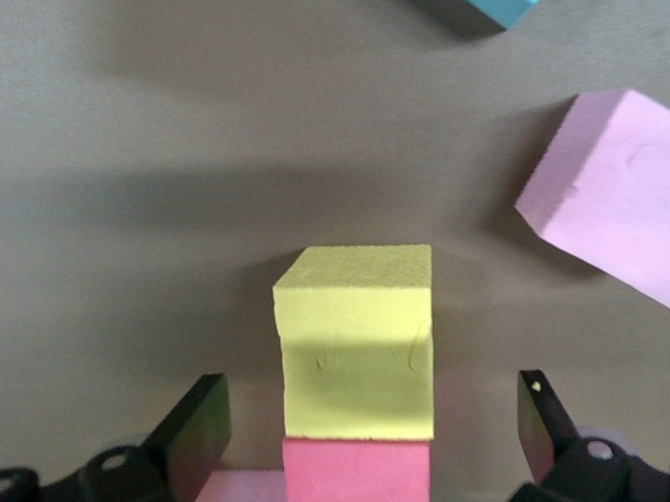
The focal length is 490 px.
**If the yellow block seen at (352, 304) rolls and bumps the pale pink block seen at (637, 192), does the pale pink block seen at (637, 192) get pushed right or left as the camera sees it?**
right

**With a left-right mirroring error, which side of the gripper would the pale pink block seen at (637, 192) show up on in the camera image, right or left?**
left

